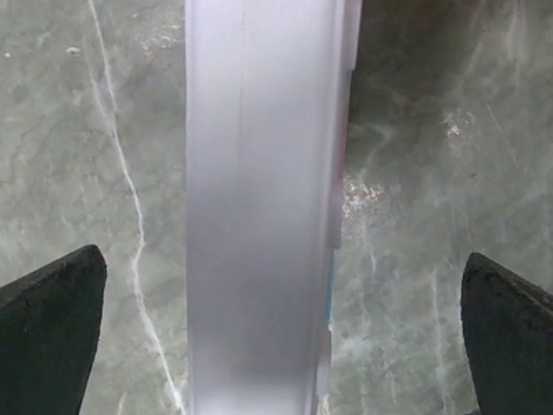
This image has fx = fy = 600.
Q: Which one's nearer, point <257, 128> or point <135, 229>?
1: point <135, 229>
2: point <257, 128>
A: 2
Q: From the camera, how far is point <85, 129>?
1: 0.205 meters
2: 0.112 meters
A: 1
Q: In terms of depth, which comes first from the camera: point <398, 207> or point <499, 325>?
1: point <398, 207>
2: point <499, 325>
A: 2
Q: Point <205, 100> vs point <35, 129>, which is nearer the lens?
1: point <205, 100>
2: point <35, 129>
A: 1
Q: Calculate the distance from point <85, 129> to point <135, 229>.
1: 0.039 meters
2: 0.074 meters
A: 1
